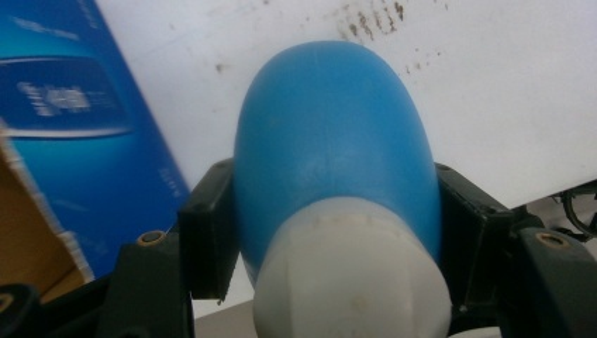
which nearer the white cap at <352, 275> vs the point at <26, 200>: The white cap at <352, 275>
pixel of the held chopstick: Not visible
